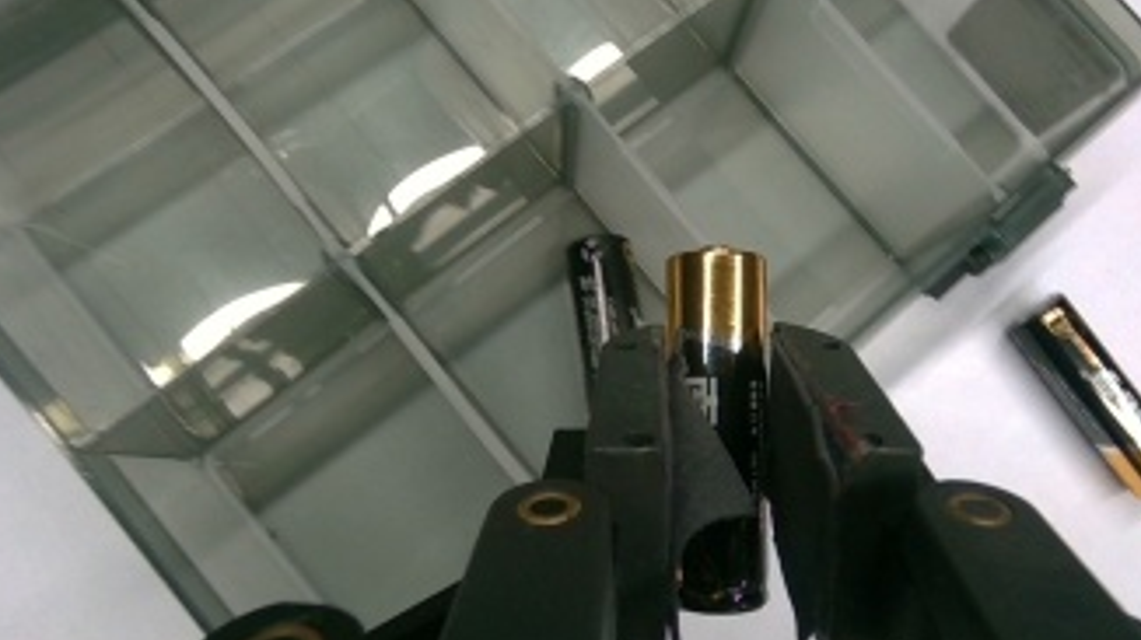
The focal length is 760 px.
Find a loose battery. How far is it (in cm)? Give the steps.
Pixel: (1107, 396)
Edges: (1077, 423), (1129, 383)
Size in pixels = sqrt((1129 - 1077)^2 + (423 - 383)^2) = 66 px
Physical size: about 1.4 cm
Distance = focal length * physical size / size in pixels = 760 * 1.4 / 66 = 16.1 cm
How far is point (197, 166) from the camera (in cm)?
16.1
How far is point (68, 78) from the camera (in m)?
0.160
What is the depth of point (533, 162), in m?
0.146
